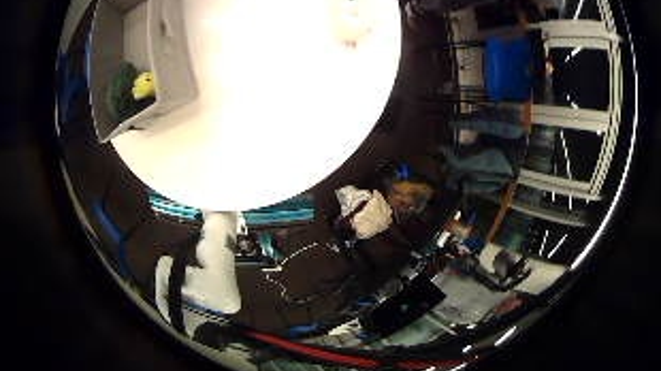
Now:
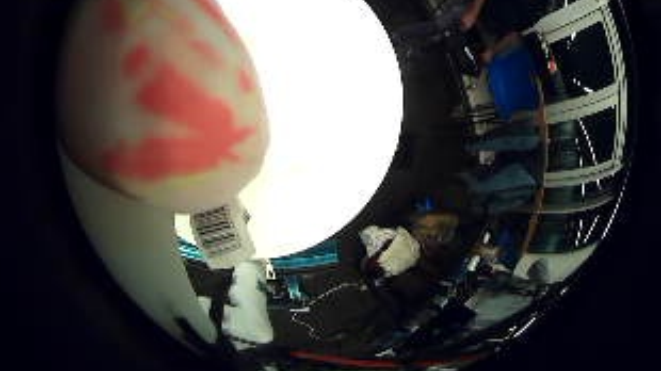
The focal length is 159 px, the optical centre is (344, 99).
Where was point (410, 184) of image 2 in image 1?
[390, 149]
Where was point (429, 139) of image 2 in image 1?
[414, 108]
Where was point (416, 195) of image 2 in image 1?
[395, 160]
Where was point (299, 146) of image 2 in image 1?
[282, 83]
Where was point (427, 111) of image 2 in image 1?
[417, 81]
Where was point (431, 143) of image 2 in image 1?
[416, 113]
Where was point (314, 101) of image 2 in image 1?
[305, 35]
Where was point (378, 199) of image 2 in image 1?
[358, 158]
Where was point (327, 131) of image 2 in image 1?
[315, 70]
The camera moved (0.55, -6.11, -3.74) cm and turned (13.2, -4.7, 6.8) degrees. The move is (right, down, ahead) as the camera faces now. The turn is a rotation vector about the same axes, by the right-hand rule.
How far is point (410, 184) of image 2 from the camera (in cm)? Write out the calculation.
Same point in image 1: (390, 149)
Lens distortion: too large to triangulate
Depth by eye ≈ 131.1 cm
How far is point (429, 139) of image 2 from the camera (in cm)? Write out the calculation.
Same point in image 1: (414, 108)
Lens distortion: too large to triangulate
Depth by eye ≈ 151.1 cm
